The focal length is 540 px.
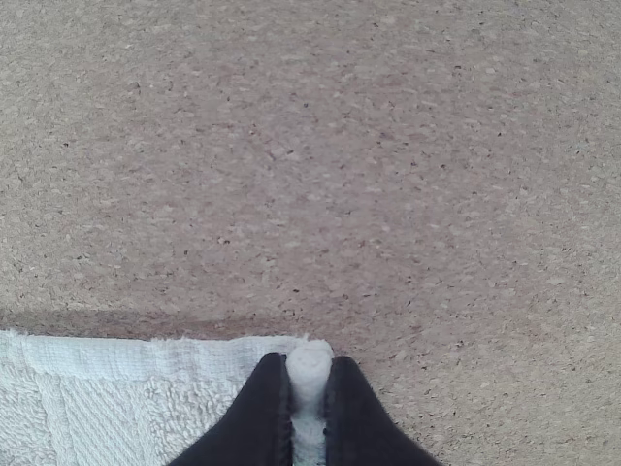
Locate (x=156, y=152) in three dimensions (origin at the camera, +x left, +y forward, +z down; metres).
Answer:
(0.032, 0.100, -0.018)

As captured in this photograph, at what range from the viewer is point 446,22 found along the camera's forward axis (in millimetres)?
100

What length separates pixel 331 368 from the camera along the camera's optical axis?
0.09 meters

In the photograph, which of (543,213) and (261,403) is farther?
(543,213)

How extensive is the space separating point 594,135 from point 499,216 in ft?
0.10

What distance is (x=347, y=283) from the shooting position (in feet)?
0.34

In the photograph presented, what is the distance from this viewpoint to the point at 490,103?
10.1 centimetres

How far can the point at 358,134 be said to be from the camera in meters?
0.10

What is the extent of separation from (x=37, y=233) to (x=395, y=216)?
76 millimetres

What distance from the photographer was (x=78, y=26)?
97mm

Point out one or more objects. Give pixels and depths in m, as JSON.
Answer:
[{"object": "towel", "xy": [175, 373], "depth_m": 0.102}]

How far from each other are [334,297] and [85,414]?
6.1 cm

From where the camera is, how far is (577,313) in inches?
4.17

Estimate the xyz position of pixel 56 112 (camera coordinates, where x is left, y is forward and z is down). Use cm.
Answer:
(5.6, 9.9, -2.9)

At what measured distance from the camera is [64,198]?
100mm

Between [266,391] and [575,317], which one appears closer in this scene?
[266,391]

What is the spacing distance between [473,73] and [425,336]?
0.180 feet
